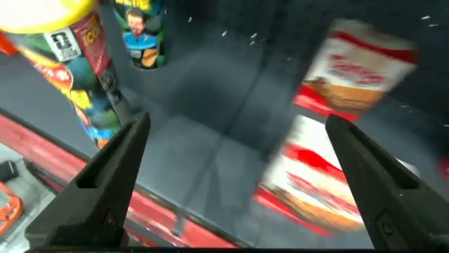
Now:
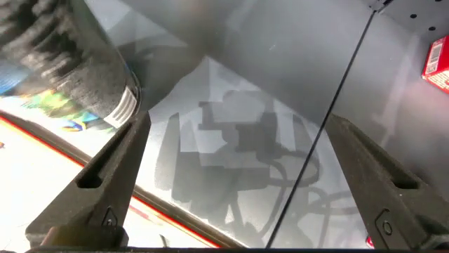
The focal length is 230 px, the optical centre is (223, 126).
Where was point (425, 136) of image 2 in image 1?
hidden
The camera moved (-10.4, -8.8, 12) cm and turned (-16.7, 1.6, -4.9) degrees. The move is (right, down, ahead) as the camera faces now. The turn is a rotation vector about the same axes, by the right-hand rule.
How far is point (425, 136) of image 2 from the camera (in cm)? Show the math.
In image 1: hidden, so can't triangulate
Estimated depth ~ 24.5 cm
